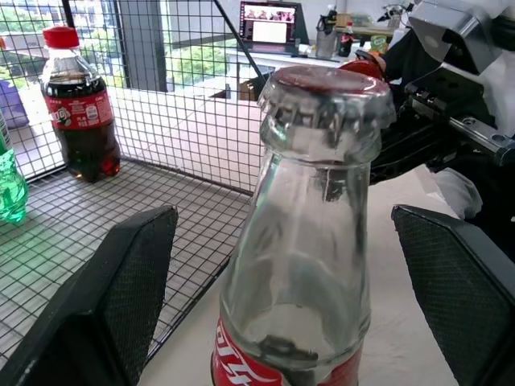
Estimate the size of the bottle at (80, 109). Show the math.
Physical size ≈ 15.7 cm
Edges: (54, 26), (101, 175)
Apparent size = sqrt((101 - 54)^2 + (175 - 26)^2) = 156 px
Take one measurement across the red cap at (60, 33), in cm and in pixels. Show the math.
Physical size ≈ 2.1 cm
Edges: (59, 26), (62, 48)
Apparent size = sqrt((62 - 59)^2 + (48 - 26)^2) = 22 px
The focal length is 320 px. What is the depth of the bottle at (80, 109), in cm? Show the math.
Distance = focal length * physical size / apparent size = 320 * 15.7 / 156 = 32.2 cm
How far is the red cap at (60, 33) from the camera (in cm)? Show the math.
Distance = focal length * physical size / apparent size = 320 * 2.1 / 22 = 30.5 cm
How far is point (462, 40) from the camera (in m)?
0.15
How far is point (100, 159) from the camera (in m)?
0.37
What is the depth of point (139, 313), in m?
0.07
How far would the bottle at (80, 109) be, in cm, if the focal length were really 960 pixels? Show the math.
Distance = focal length * physical size / apparent size = 960 * 15.7 / 156 = 96.6 cm
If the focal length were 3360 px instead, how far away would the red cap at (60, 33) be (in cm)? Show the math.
Distance = focal length * physical size / apparent size = 3360 * 2.1 / 22 = 320.7 cm
